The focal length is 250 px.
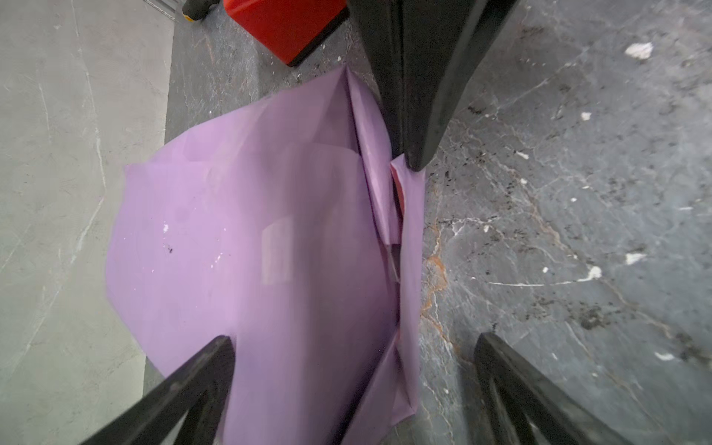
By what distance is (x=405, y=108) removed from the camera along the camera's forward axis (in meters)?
0.080

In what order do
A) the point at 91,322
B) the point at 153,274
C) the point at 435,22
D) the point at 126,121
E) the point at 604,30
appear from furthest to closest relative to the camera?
the point at 126,121 → the point at 91,322 → the point at 153,274 → the point at 604,30 → the point at 435,22

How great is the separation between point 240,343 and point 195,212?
72 mm

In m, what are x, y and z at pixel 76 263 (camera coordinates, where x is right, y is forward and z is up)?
(-0.373, 0.333, -0.066)

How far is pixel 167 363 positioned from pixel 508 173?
189 mm

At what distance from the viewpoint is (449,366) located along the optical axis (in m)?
0.119

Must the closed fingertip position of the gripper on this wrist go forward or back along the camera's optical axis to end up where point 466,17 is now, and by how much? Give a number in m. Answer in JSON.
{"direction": "back", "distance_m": 0.039}

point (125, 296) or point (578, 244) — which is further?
point (125, 296)

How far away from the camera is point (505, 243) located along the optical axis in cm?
11.4

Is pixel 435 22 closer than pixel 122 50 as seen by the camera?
Yes

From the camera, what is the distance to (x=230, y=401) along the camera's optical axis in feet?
0.297

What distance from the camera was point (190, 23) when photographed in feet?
1.502

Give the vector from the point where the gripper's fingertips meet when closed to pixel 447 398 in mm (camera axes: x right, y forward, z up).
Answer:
(44, 24, -32)

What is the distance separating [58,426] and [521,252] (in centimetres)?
49.2

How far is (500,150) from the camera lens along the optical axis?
122 mm

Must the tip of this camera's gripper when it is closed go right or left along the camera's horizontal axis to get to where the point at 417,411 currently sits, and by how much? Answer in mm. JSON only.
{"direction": "right", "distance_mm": 32}

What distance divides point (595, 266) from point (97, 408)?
1.663 feet

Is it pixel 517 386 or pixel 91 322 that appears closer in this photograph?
pixel 517 386

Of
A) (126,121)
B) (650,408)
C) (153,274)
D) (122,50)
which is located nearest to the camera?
(650,408)

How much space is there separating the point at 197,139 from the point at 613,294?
0.205 m

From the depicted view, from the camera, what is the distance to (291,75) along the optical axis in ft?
0.784

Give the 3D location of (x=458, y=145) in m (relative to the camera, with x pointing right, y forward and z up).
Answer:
(0.056, 0.134, 0.033)

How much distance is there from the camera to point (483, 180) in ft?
0.408

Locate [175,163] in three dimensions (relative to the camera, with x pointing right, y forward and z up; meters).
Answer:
(-0.110, 0.152, 0.027)

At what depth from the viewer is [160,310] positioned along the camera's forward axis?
5.38 inches

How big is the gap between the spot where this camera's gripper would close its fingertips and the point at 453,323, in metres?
0.056

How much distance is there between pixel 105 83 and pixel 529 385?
0.644m
